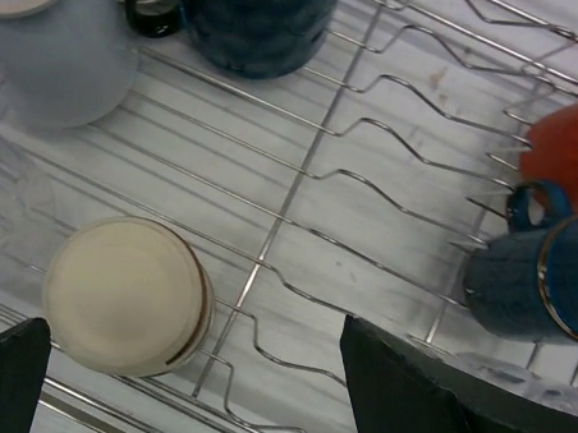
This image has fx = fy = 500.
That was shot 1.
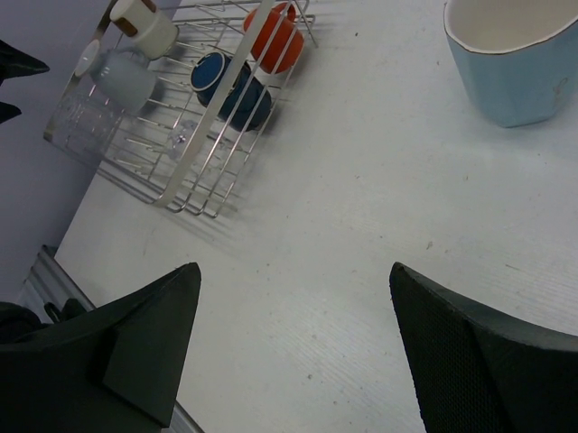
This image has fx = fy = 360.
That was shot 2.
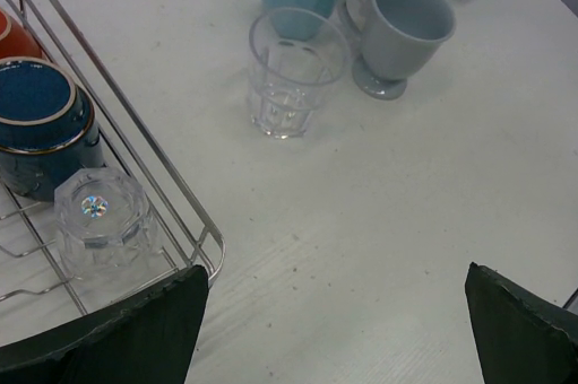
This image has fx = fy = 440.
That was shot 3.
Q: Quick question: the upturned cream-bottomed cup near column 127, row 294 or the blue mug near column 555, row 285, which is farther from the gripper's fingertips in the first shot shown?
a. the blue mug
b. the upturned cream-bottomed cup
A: a
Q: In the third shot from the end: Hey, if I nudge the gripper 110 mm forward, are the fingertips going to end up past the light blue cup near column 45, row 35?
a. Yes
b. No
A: b
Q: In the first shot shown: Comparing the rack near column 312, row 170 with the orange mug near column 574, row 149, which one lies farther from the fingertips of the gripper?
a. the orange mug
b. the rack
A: a
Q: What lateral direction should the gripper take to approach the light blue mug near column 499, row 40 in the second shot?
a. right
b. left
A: a
